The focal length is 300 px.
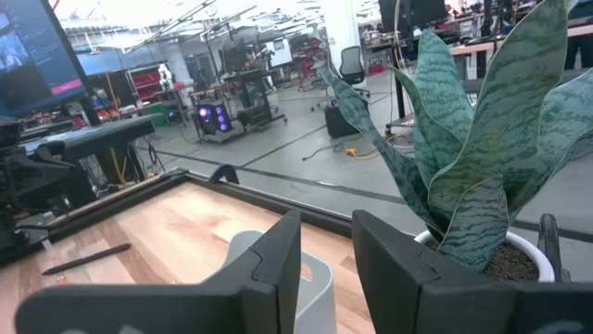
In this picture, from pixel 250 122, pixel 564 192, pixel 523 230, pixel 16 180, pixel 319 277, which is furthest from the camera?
pixel 250 122

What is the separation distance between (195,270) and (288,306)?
0.38m

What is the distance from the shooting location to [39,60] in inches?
36.07

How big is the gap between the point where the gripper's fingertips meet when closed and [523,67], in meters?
0.10

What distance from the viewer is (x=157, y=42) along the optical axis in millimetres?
4913

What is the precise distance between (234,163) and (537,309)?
3859 mm

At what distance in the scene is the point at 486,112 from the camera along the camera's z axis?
0.444ft

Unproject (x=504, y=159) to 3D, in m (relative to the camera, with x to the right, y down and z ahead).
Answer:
(0.110, -0.005, 0.159)

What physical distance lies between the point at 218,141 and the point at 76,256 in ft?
15.16

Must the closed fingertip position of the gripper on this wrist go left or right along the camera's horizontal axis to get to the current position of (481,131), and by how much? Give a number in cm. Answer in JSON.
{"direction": "right", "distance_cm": 7.8}

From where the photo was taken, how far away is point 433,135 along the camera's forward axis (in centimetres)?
20.5

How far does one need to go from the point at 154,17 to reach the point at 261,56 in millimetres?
1788

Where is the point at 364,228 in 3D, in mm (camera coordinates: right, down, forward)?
(20, 18, 90)

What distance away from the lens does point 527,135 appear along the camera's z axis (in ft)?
0.49

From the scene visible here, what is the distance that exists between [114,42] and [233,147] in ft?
8.11

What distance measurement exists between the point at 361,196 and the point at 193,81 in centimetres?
395.5

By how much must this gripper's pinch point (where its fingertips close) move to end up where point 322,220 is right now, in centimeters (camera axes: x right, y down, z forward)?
(2.7, 5.6, 33.4)

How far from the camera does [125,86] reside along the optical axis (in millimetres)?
4757

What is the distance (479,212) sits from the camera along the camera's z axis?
178mm

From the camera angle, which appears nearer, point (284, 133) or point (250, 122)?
point (284, 133)

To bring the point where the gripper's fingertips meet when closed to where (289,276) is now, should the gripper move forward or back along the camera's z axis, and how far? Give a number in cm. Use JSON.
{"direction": "back", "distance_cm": 3.6}

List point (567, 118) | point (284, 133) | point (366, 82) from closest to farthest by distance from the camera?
point (567, 118) < point (284, 133) < point (366, 82)

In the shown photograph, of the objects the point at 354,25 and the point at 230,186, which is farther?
the point at 354,25

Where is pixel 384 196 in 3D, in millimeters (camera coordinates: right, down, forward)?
(658, 201, 2259)

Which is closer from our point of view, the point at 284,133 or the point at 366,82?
the point at 284,133

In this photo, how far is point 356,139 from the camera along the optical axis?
3.66 meters

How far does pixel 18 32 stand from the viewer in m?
0.90
